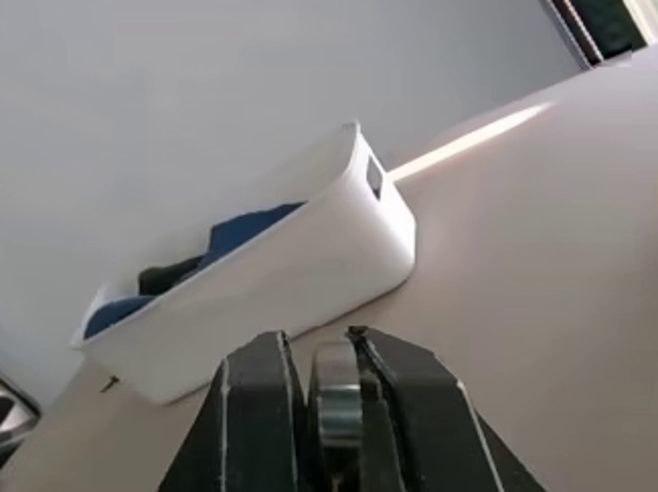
Which is closer: the spot at column 409, row 490, the spot at column 369, row 205?
The spot at column 409, row 490 sits closer.
Camera-to-spot at column 375, row 310 range?
Looks like 0.532 metres.
Which is at a greater distance from the camera, the spot at column 606, row 35 or the spot at column 292, row 391?
The spot at column 606, row 35, I'd say.
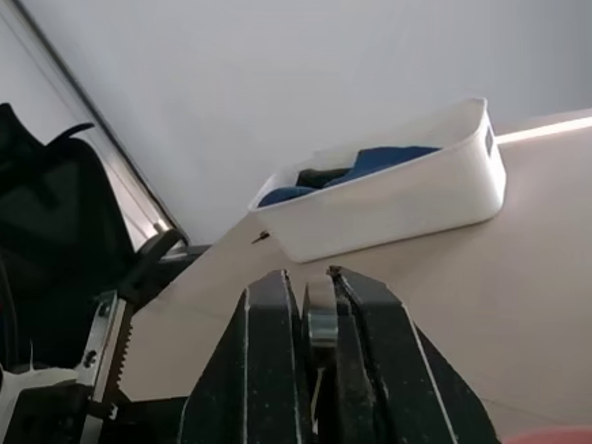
Which is closer: the spot at column 334, row 254, the spot at column 289, row 299?
The spot at column 289, row 299 sits closer.
Camera-to-spot at column 116, row 299 range?
Looks like 0.203 metres.
Which is at a greater distance from the camera, the spot at column 255, row 372 or the spot at column 98, row 390?
The spot at column 98, row 390, I'd say.
